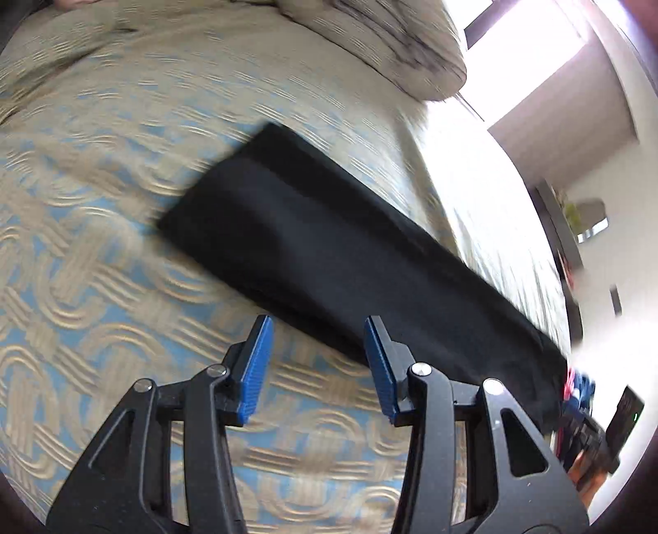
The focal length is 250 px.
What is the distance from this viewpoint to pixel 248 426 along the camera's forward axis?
0.10 meters

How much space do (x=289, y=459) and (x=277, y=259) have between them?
115mm

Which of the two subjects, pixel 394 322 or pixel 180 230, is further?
pixel 394 322

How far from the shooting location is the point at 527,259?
473 mm

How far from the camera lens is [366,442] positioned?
5.09 inches

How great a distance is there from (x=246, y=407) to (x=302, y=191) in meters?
0.15

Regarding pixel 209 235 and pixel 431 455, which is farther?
pixel 209 235

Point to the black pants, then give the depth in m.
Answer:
(329, 255), 0.170 m

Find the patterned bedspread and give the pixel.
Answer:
(82, 288)

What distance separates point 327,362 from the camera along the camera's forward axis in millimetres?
142

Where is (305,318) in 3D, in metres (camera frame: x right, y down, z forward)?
(-0.007, 0.033, 0.145)

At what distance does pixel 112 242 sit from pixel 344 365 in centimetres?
15.4

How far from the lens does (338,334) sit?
0.490 feet

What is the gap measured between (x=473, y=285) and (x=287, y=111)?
284mm

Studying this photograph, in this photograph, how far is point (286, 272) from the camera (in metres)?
0.15

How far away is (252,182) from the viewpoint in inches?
6.46

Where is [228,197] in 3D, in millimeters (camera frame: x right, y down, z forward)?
(-56, -40, 147)

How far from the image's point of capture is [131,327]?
96mm

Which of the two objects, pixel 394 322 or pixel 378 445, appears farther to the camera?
pixel 394 322
